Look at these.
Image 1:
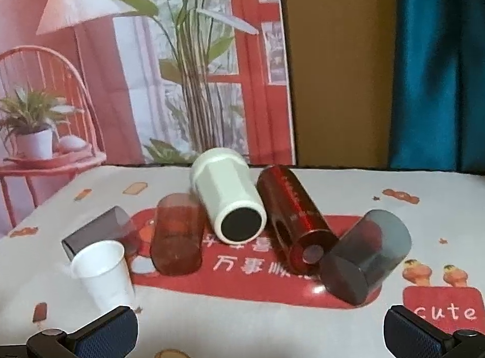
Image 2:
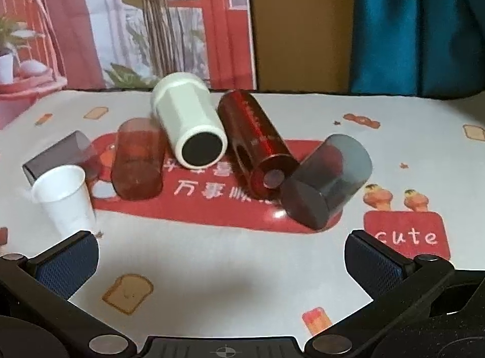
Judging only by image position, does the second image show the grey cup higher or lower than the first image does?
Higher.
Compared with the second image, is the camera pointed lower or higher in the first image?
Higher.
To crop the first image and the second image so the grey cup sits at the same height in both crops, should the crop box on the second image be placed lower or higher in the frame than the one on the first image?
Higher.
